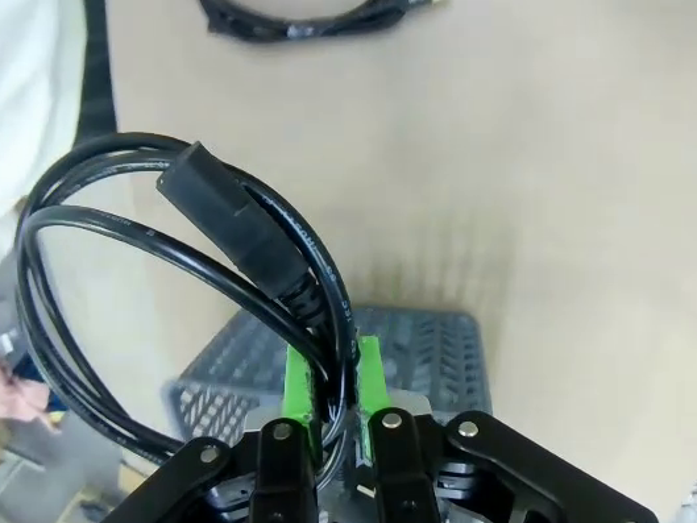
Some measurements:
Along the viewing direction, how far away is the spot at (214,225)? Use centimeters. Round it. Don't use digits.
Twelve centimetres.
which one is more distant the spot at (319,320) or the spot at (340,207)
The spot at (340,207).
Which has more distance from the camera: the spot at (356,249) or the spot at (265,451)?
The spot at (356,249).
For this image, determine the depth of the spot at (297,149). Use centimeters. Round it. Don't use digits.
Thirty-three centimetres.
What's the length of the vector from the spot at (319,320) to the spot at (297,149)? Use centimeters. Round it. Don't use digits.
Twenty-two centimetres.
Can you tell how far the spot at (102,66) is from the camera? Use centimeters. Round it. Don't use digits.
Thirty-three centimetres.
Between the spot at (356,249) and the spot at (102,66), what's the distance? Use centimeters. Round it. Don't use digits.
Twenty-six centimetres.
